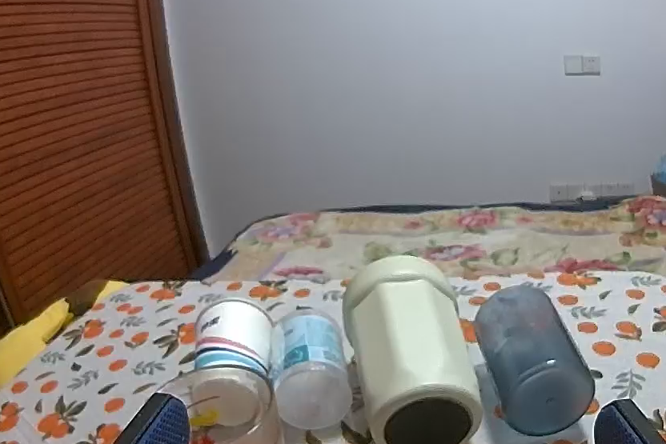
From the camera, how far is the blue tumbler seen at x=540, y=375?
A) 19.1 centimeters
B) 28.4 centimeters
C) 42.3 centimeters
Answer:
B
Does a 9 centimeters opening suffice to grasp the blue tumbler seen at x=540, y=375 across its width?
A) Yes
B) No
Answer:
A
